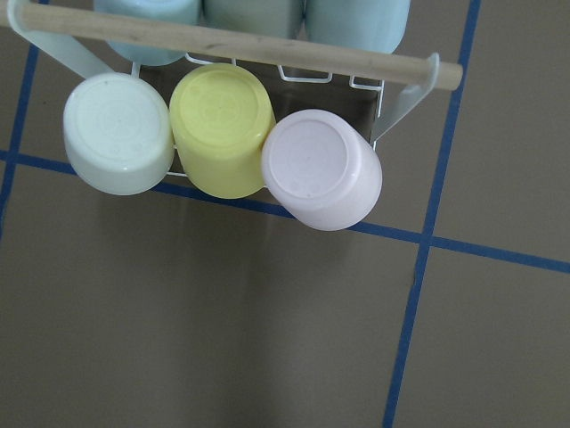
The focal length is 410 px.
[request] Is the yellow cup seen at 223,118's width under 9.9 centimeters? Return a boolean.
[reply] true
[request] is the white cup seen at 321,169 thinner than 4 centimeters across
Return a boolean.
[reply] false
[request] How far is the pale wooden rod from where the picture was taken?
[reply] 21.4 centimeters
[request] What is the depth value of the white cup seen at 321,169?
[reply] 22.2 centimeters
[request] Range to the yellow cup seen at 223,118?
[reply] 22.6 centimeters
